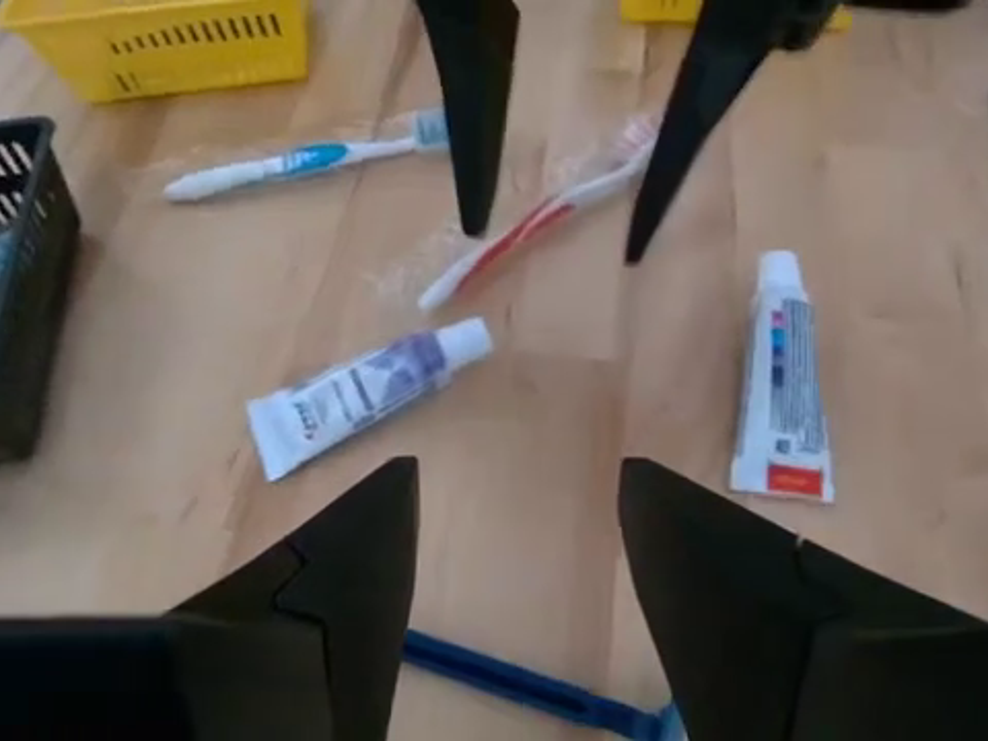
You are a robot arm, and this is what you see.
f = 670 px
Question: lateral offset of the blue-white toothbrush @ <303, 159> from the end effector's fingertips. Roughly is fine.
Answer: left by 89 millimetres

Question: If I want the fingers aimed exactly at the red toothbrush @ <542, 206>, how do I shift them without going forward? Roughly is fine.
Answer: right by 25 millimetres, then up by 24 millimetres

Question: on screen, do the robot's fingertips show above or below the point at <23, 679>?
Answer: above

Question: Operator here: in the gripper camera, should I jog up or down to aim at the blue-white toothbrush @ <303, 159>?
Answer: up

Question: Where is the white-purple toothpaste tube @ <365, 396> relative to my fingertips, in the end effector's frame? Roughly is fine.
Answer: left by 48 millimetres, then down by 38 millimetres, then forward by 139 millimetres

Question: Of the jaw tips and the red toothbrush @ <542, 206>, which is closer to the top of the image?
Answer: the red toothbrush @ <542, 206>

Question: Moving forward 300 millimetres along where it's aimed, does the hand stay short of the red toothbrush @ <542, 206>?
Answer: nope

